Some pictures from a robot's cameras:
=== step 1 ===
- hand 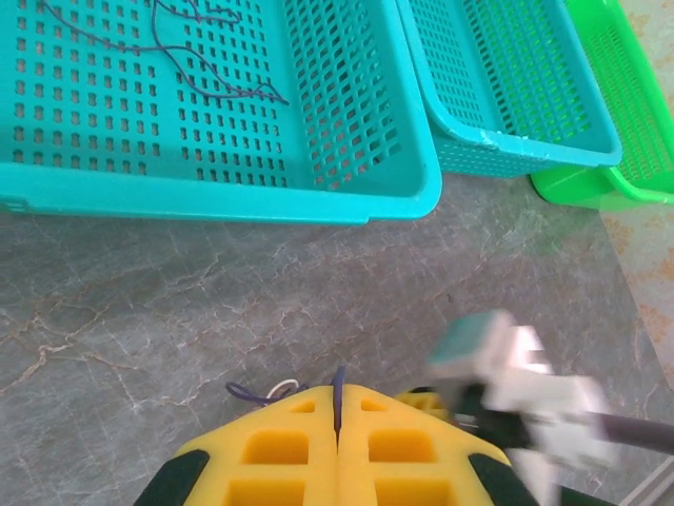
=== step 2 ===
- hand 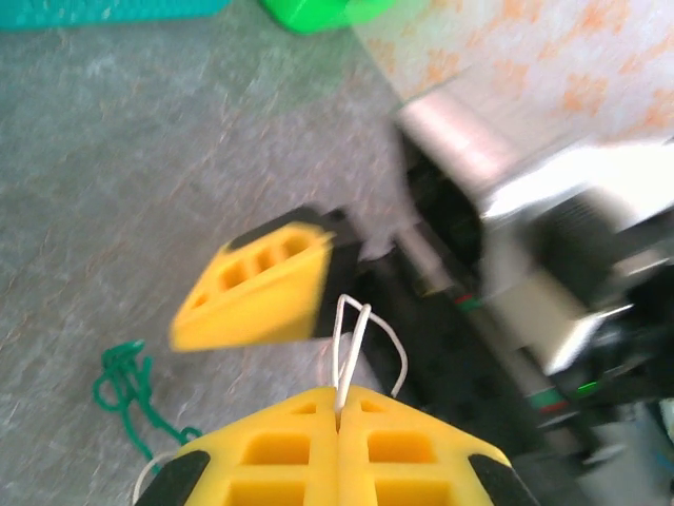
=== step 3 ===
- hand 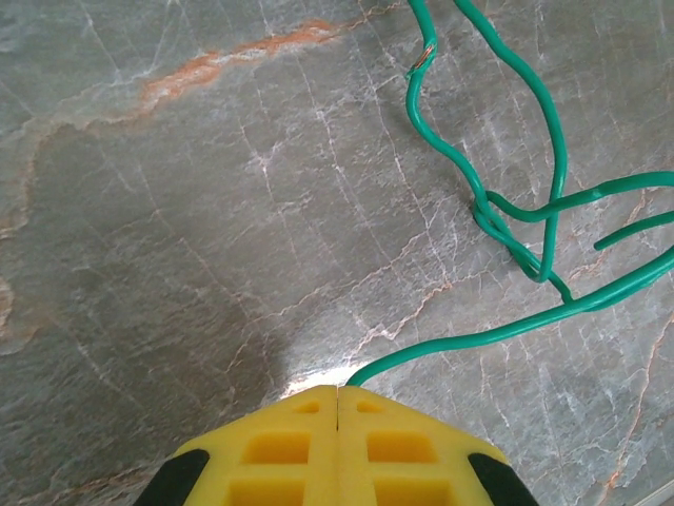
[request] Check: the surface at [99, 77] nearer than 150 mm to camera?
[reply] yep
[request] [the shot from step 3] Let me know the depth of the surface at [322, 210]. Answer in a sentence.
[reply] It's roughly 112 mm from the lens.
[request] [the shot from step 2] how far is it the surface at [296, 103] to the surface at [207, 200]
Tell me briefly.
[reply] Straight line: 160 mm.
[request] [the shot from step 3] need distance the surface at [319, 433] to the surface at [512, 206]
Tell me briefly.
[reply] About 102 mm, straight-line.
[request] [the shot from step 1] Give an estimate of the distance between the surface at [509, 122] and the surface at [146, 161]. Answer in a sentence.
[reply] It's about 397 mm.
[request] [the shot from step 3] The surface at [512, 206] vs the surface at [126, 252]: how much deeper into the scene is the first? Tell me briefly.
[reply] Roughly 45 mm.
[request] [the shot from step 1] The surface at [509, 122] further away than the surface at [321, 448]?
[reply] yep
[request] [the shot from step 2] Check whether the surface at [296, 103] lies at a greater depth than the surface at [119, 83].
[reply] yep
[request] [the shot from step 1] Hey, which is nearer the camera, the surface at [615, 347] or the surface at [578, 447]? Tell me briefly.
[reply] The surface at [578, 447], I think.
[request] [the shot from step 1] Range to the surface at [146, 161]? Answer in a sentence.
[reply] It's 261 mm away.
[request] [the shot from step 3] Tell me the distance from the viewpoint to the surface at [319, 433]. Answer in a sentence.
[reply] It's about 70 mm away.
